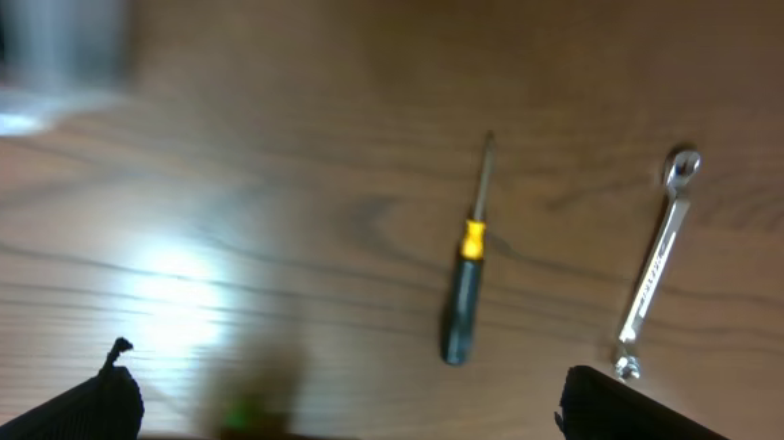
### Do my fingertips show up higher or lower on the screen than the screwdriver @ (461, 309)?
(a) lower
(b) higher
a

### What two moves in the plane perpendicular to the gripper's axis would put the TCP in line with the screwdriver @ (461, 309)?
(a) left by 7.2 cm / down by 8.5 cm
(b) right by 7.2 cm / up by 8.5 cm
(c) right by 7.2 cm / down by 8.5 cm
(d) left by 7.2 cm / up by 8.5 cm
c

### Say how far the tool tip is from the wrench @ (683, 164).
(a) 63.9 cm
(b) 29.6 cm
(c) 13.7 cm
b

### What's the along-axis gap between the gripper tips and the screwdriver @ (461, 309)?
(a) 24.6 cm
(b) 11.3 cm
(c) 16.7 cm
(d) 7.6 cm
c

